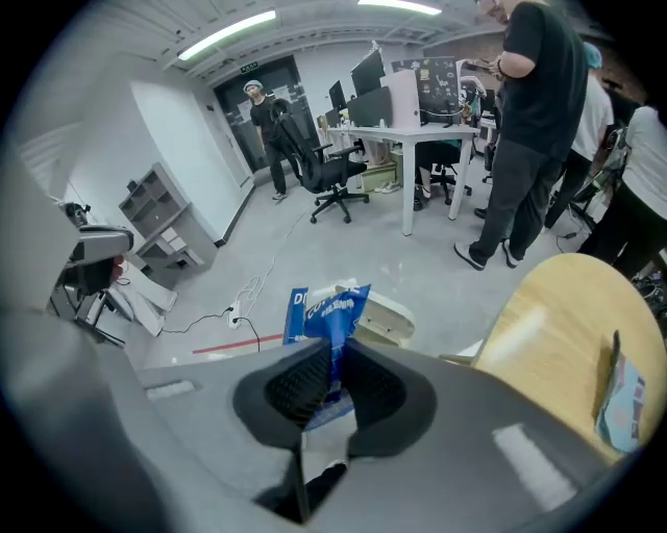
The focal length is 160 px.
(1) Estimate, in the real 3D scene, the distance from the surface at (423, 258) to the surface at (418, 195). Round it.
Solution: Close to 0.63 m.
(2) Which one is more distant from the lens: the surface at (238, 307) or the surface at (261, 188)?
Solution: I'd go with the surface at (261, 188).
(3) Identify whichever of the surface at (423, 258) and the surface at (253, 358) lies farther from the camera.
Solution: I think the surface at (423, 258).
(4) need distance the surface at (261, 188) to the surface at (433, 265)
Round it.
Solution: Approximately 3.64 m.
